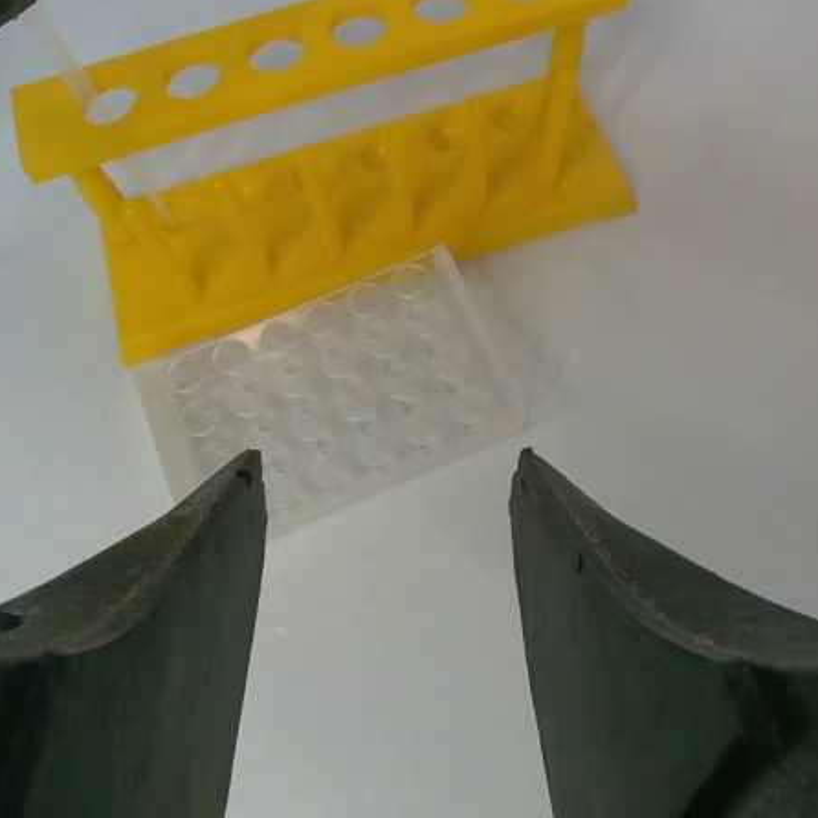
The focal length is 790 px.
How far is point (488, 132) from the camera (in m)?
0.358
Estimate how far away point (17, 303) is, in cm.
36.2
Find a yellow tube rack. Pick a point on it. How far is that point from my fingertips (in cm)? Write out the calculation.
Where the fingertips would meet: pixel (388, 468), depth ≈ 14.9 cm
Yellow tube rack: pixel (490, 171), depth ≈ 35.2 cm
Ahead = object depth - fingertip depth = 35.2 - 14.9 = 20.3 cm
Right of the fingertips ≈ 4.3 cm
Down from the fingertips ≈ -10.9 cm
Total distance = sqrt(ahead^2 + right^2 + down^2) = sqrt(20.3^2 + 4.3^2 + (-10.9)^2) = 23.4 cm
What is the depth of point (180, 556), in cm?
9.3
